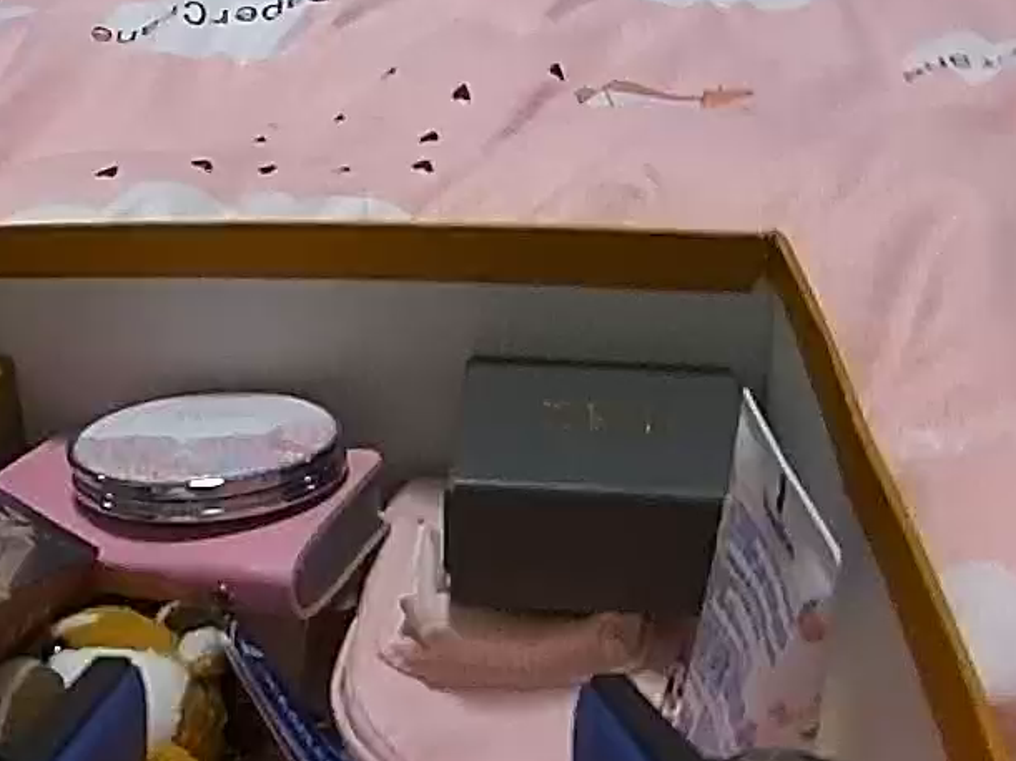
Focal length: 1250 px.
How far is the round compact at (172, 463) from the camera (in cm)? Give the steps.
Real size ~ 6.6 cm
Edges: (70, 473), (345, 448)
Apparent size = sqrt((345 - 70)**2 + (473 - 448)**2) = 276 px
Distance from the camera = focal length * real size / apparent size = 1250 * 6.6 / 276 = 29.9 cm
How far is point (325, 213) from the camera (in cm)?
52.8
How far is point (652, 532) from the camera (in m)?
0.267
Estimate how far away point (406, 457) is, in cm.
34.5
